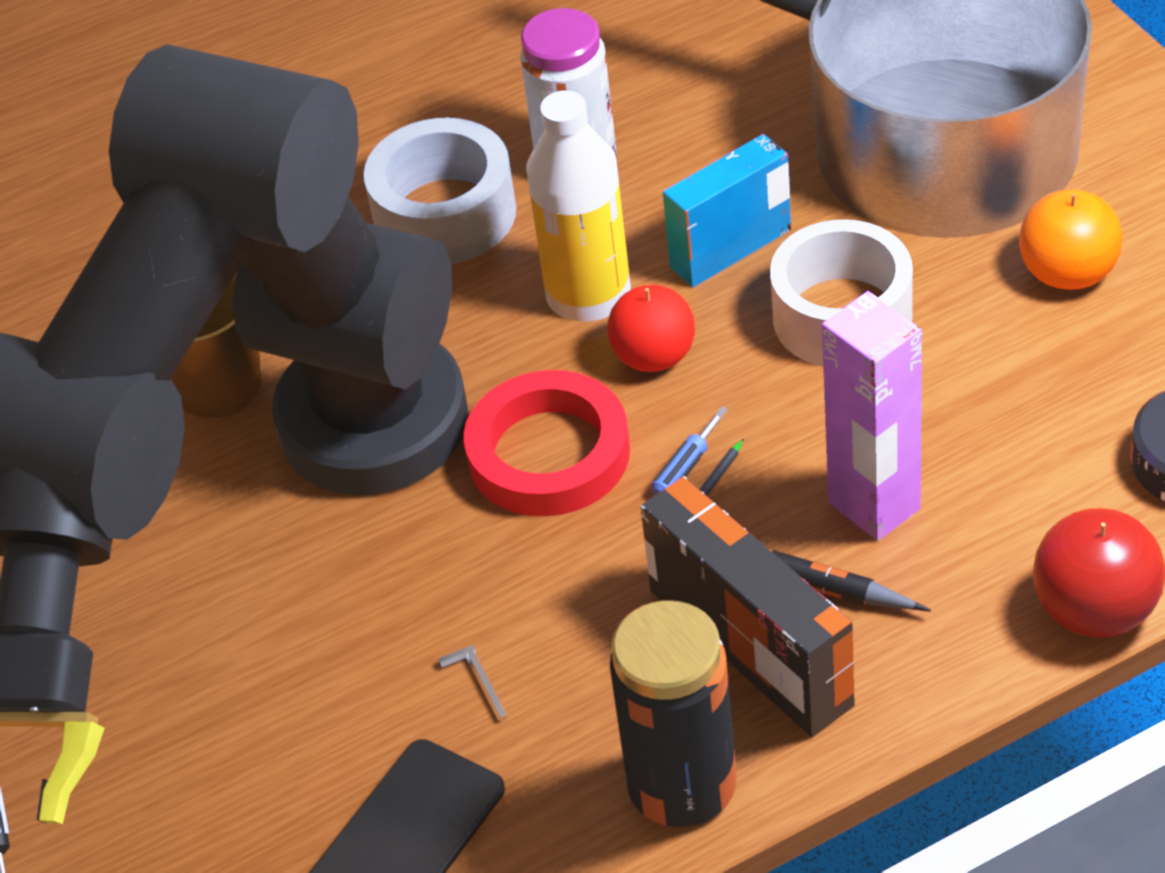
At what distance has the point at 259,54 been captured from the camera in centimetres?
206.9

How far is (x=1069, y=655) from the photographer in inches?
63.36

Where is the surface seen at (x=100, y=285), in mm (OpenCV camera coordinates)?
(-277, -87, 1482)

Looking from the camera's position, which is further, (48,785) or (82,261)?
(82,261)

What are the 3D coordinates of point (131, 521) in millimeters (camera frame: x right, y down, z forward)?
(-265, 50, 1512)

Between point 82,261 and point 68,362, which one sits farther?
point 82,261

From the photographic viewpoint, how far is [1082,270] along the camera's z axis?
177.5cm

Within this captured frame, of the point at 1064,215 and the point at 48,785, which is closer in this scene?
the point at 48,785

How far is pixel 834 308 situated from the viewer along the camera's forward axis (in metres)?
1.758

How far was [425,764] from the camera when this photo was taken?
1.591 metres

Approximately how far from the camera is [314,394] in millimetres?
1733

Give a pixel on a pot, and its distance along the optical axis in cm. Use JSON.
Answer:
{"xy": [947, 82], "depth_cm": 196.3}

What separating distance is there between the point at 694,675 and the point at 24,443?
0.404 metres

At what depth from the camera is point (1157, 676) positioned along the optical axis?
2681 millimetres

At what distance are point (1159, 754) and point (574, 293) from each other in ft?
2.310

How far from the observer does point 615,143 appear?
1.934 metres

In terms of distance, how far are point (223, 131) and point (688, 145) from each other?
572 millimetres

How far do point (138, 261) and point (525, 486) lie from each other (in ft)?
1.138
